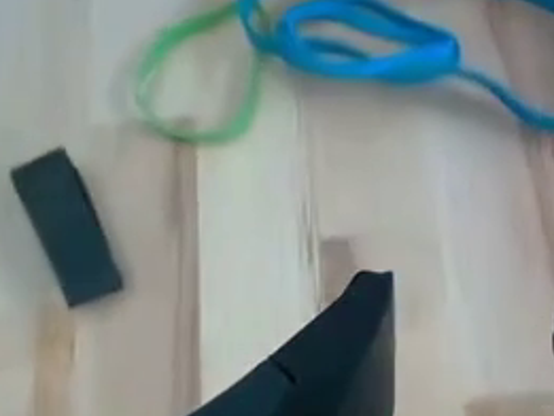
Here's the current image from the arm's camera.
Query: Of the point at (478, 234) and the point at (107, 139), which has the smaller depth?
Result: The point at (478, 234).
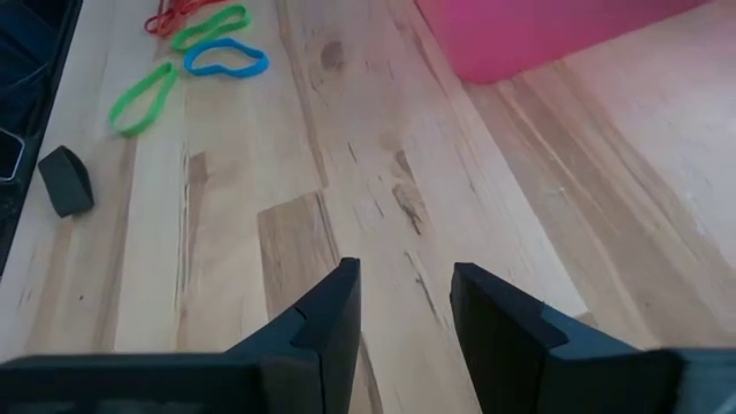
Query: Of the point at (564, 202) and the point at (282, 319), which has the smaller depth?
Result: The point at (282, 319).
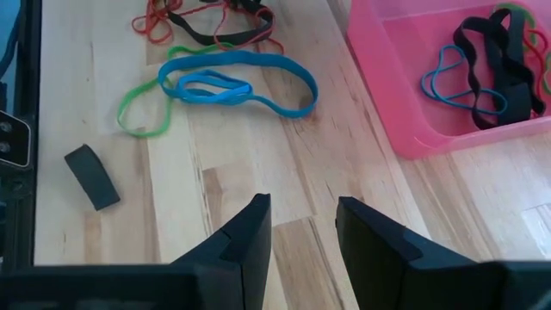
Query: Of the point at (237, 37) and the point at (371, 287), which has the smaller depth?
Result: The point at (371, 287).
